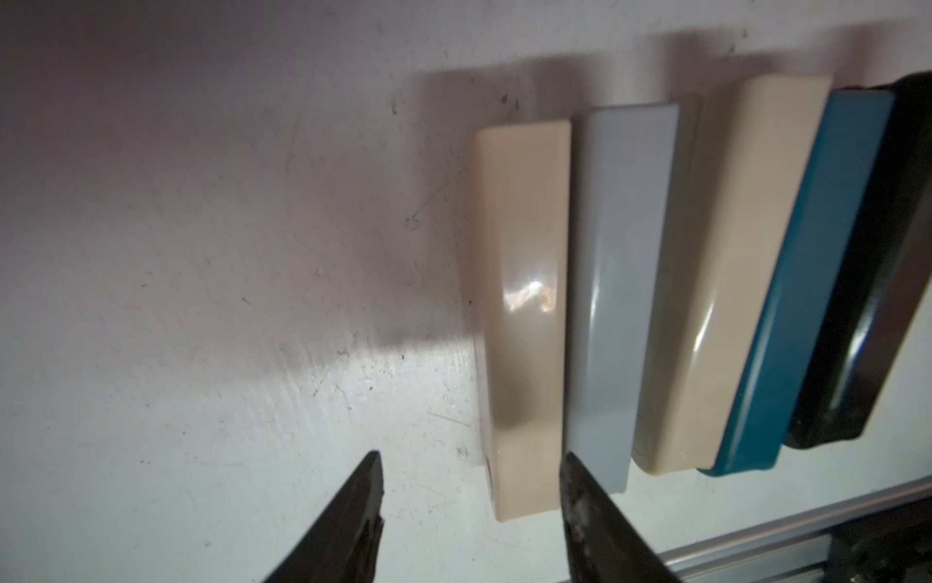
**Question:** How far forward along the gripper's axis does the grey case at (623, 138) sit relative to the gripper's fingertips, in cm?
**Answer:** ~3 cm

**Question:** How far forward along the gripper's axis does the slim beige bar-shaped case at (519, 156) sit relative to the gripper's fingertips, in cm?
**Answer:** ~3 cm

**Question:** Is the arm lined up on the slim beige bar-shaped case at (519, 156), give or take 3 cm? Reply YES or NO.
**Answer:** NO

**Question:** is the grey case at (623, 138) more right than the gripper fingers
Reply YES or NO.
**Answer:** YES

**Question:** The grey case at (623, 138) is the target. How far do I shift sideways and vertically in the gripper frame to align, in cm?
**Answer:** right by 4 cm and up by 8 cm

